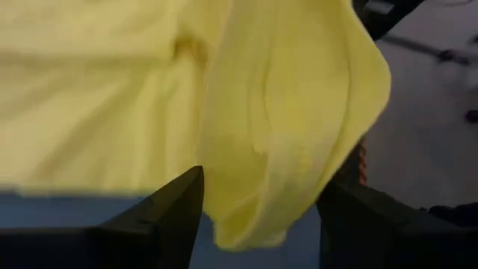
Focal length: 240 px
the garment @ column 231, row 86 horizontal side vs hand:
left
the garment @ column 231, row 86 vertical displacement from gripper boresight, wrist camera:
up 38 millimeters
TCP approach distance the garment @ column 231, row 86:
27 millimeters
